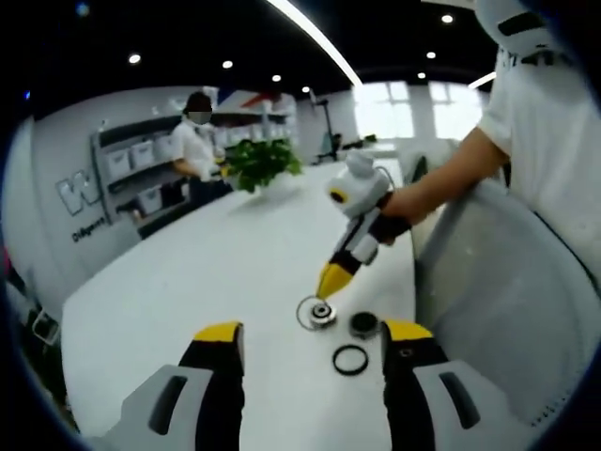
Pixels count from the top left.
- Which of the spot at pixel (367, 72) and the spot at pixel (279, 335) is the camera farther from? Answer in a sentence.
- The spot at pixel (367, 72) lies farther out.
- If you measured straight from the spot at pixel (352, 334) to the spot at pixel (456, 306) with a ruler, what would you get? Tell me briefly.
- Around 15.2 cm, point to point.
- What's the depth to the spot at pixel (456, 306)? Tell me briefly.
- Maybe 20.2 cm.
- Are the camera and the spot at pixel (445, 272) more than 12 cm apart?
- Yes
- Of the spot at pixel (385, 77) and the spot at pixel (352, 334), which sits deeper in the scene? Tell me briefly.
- the spot at pixel (385, 77)
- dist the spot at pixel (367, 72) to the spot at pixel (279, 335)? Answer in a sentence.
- That's roughly 519.4 cm.
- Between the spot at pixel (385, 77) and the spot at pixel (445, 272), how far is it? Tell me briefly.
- About 542.9 cm.
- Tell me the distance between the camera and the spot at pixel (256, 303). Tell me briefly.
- 33.3 cm, roughly.
